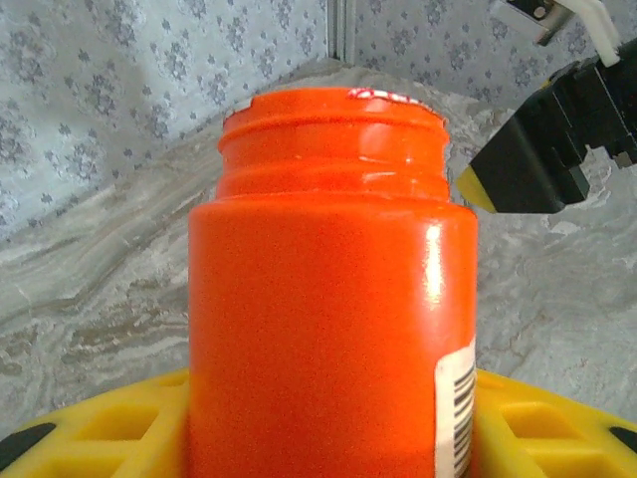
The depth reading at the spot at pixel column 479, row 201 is 243 mm.
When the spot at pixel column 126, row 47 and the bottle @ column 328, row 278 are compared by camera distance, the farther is the spot at pixel column 126, row 47.
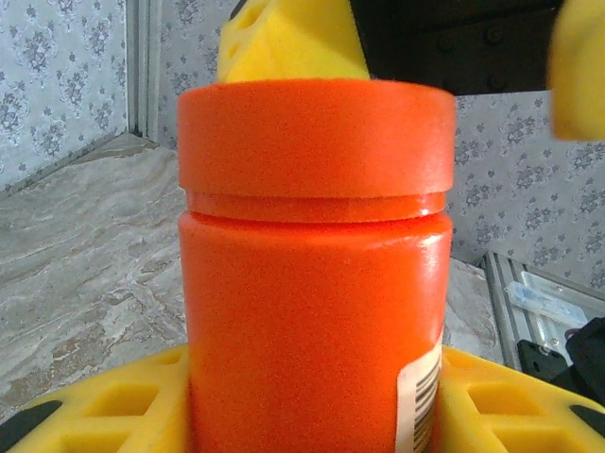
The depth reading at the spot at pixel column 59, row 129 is 560 mm.
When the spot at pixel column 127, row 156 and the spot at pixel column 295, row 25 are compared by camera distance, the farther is the spot at pixel column 127, row 156.
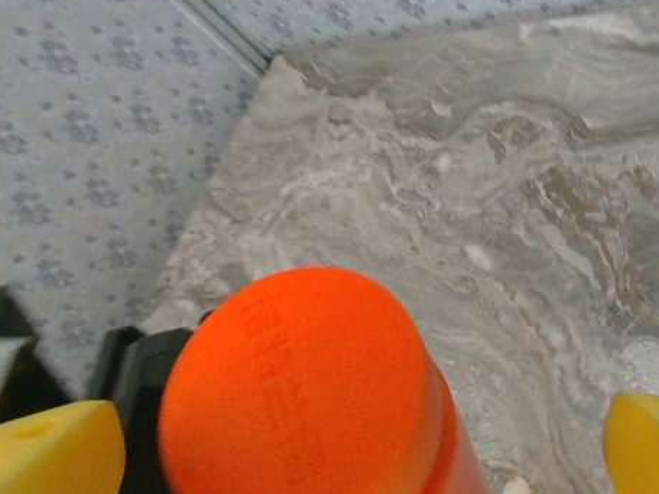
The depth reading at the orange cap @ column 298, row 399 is 100 mm.
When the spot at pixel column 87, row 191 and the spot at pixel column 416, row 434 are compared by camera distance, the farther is the spot at pixel column 87, row 191.
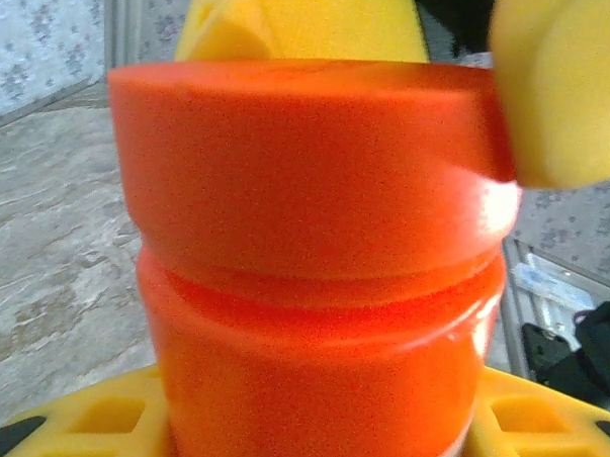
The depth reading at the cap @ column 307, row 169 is 37 mm.
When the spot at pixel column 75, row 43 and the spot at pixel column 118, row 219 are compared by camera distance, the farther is the spot at pixel column 75, row 43.
